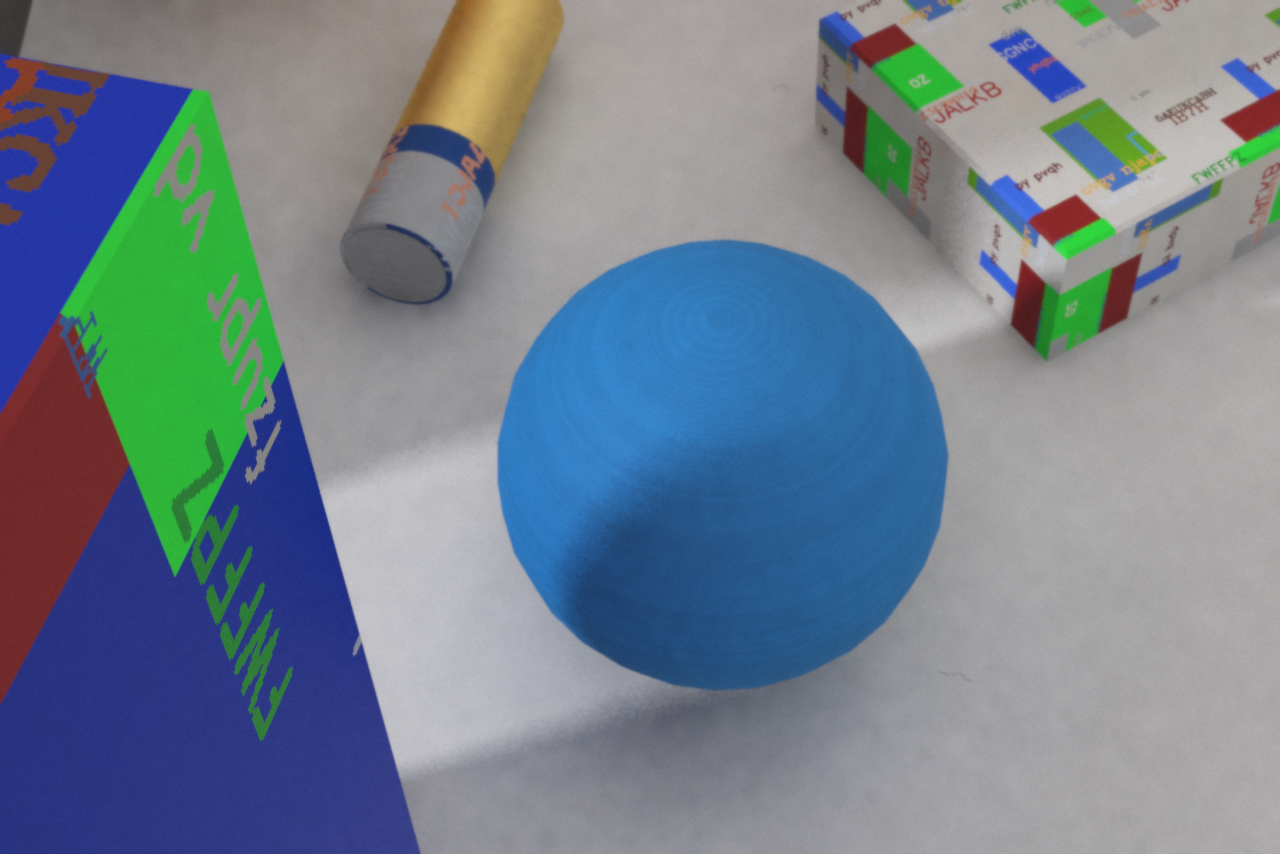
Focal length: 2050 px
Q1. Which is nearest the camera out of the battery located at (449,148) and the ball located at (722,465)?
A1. ball

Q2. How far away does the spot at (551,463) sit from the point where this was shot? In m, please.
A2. 0.283

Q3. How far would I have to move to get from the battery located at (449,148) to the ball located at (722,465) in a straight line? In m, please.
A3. 0.118

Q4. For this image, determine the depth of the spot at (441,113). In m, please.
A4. 0.371

